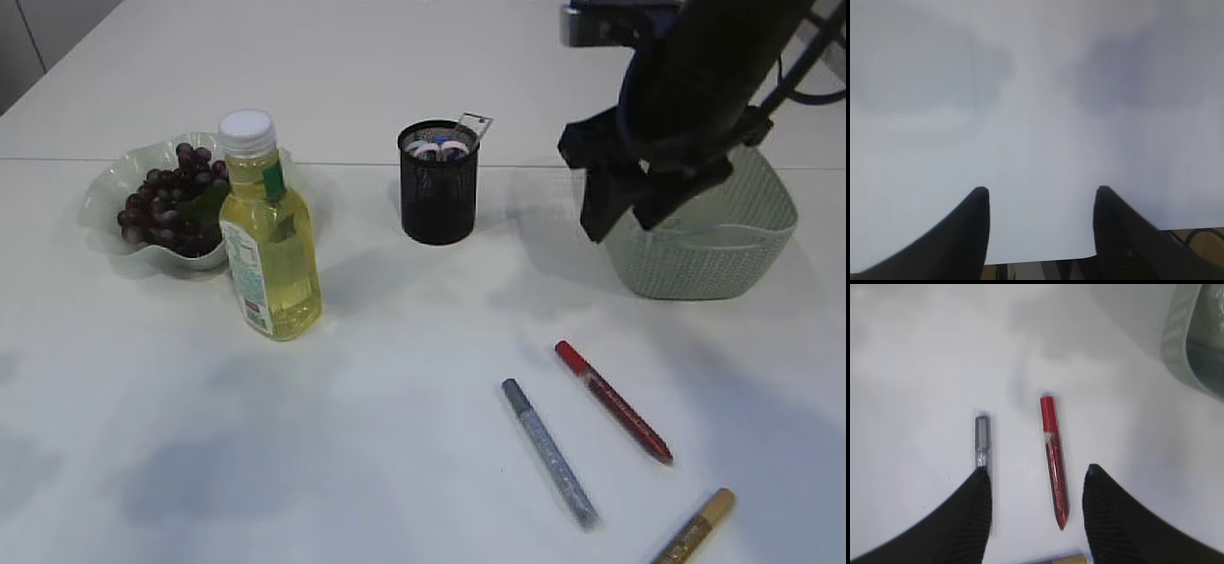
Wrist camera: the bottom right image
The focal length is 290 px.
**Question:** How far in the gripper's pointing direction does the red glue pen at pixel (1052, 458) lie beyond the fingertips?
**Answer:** Roughly 11.9 cm ahead of the tips.

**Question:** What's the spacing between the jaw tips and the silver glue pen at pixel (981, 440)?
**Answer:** 15.6 cm.

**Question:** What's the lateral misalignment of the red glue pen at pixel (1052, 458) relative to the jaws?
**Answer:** Around 1.8 cm right.

